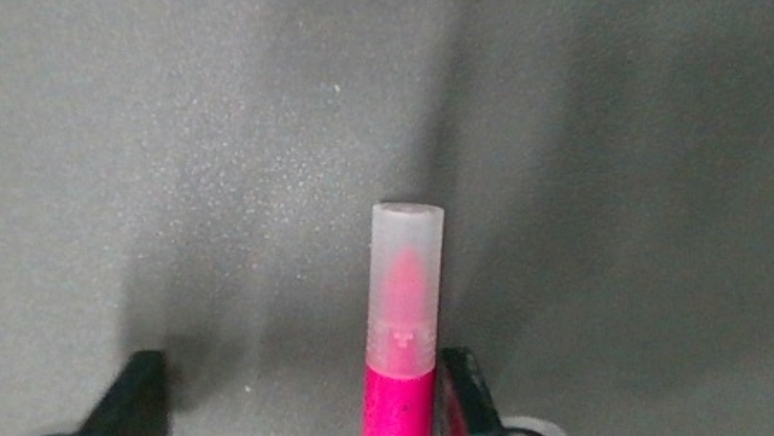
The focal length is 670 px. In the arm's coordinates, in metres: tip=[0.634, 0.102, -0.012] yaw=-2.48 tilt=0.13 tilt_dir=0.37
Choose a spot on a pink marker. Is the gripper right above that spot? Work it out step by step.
Pink marker: at (406, 232)
Where the gripper would land: (303, 408)
Gap right in the image ≈ 0.026 m
Gap up in the image ≈ 0.047 m
Image right, in the arm's axes = (cos(yaw), sin(yaw)) = (cos(-2.48), sin(-2.48)) = (-0.789, -0.614)
Image up, in the arm's axes = (-sin(yaw), cos(yaw)) = (0.614, -0.789)
Move = gap right · image right + gap up · image up = 0.026 · (-0.789, -0.614) + 0.047 · (0.614, -0.789) = (0.008, -0.053) m
New position = tip + move = (0.634, 0.102) + (0.008, -0.053) = (0.642, 0.049) m
Length of the move = √(0.008² + (-0.053)²) = 0.054 m
Lined up (within 0.02 m)? 0.054 ≥ 0.02, so no
